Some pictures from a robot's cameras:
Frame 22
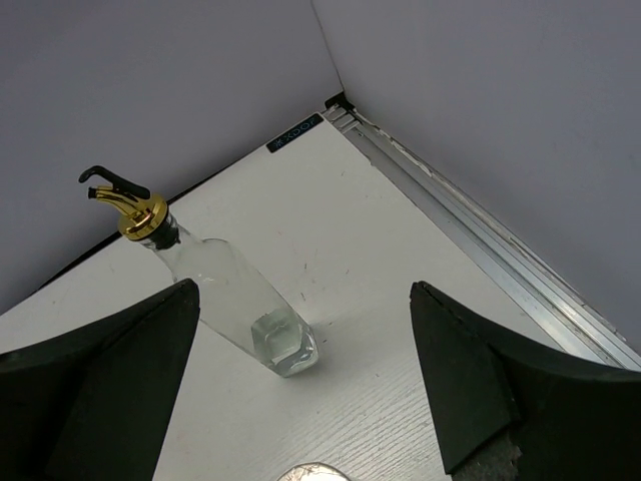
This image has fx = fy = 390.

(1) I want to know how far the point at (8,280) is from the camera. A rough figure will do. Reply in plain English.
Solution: Its depth is about 711 millimeters.
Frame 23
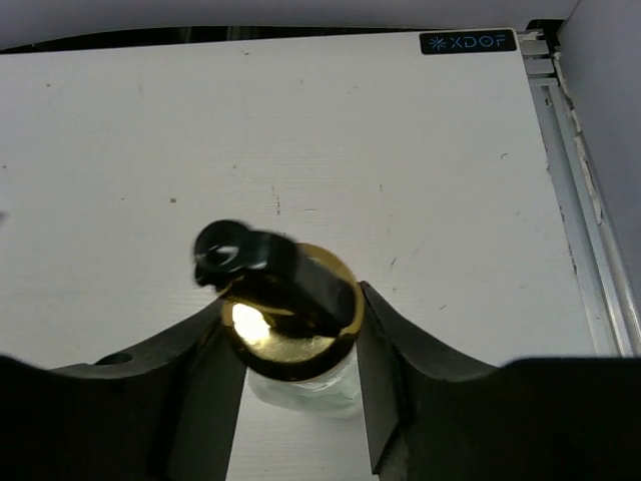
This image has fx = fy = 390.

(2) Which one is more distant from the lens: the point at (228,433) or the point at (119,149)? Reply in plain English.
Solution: the point at (119,149)
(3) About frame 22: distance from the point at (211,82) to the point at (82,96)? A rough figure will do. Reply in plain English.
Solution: Close to 184 millimeters.
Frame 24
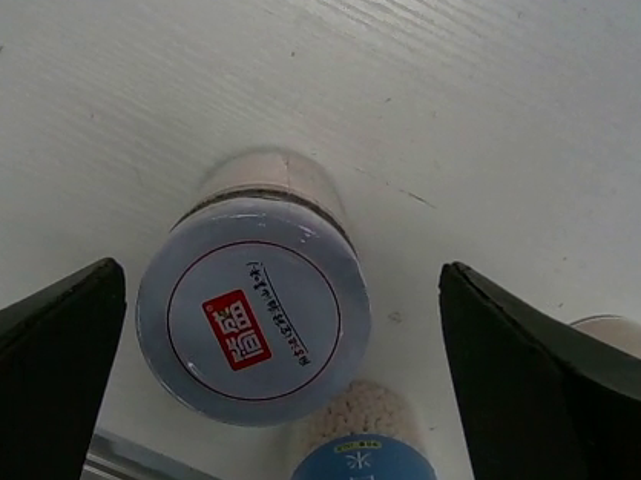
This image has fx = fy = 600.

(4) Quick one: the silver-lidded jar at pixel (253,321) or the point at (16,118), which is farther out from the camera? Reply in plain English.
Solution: the point at (16,118)
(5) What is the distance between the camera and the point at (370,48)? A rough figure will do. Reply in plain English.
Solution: Somewhere near 226 millimeters.
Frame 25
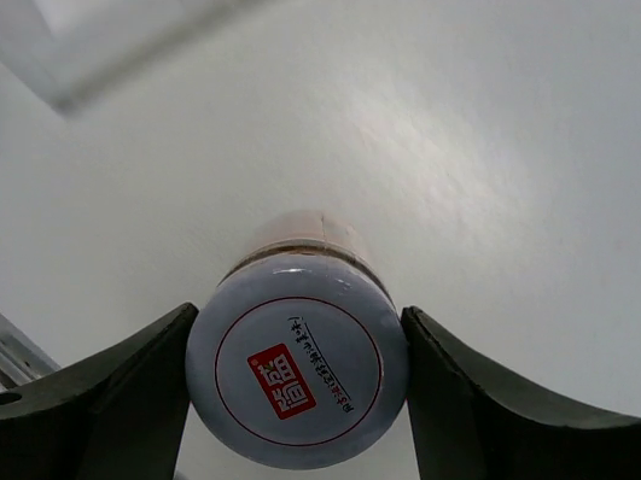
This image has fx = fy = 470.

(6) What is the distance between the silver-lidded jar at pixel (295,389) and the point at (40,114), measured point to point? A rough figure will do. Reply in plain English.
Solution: Straight line: 296 millimeters.
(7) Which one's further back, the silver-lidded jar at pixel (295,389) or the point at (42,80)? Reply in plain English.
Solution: the point at (42,80)
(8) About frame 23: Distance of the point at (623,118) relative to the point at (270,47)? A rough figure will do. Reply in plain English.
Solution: Roughly 386 millimeters in a straight line.
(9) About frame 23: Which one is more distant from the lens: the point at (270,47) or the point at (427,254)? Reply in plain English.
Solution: Farther: the point at (270,47)
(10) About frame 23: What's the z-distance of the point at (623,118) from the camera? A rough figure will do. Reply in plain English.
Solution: 382 millimeters.
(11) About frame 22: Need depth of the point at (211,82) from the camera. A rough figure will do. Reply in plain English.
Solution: Maybe 615 millimeters.
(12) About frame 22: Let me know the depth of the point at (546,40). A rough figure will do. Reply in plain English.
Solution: I'd estimate 278 millimeters.
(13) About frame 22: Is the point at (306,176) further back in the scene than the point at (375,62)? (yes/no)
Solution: yes
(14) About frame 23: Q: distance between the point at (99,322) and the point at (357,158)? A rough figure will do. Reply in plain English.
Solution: About 301 millimeters apart.
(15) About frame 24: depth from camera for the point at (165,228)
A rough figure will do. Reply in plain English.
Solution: That's 243 millimeters.
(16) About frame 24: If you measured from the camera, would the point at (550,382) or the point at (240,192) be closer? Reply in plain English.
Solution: The nearer one is the point at (550,382).
